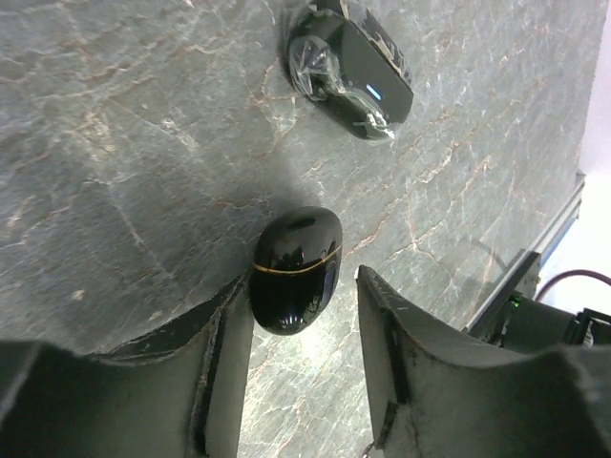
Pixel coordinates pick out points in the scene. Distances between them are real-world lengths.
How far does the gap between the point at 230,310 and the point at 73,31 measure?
8.2cm

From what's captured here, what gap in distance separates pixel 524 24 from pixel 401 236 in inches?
7.77

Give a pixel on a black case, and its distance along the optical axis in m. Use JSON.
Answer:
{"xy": [349, 67], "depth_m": 0.130}

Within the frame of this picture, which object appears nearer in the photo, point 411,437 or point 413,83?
point 411,437

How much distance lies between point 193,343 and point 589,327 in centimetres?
38.8

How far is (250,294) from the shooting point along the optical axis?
13.4cm

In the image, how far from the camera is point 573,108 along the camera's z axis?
43.0 centimetres

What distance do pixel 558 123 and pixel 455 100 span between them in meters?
0.24

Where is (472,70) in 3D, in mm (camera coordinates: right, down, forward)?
(104, -104, 240)

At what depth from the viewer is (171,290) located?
0.427 ft

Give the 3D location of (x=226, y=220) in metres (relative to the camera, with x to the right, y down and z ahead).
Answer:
(-0.031, -0.004, 0.139)

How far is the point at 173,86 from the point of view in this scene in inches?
4.47

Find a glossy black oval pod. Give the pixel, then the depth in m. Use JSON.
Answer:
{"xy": [295, 267], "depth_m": 0.129}

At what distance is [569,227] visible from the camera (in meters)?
0.57

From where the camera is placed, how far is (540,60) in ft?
1.05

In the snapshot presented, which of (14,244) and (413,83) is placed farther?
(413,83)

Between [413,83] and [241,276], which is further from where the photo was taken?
[413,83]

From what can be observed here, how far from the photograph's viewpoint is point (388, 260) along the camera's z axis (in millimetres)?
226

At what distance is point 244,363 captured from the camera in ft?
0.41
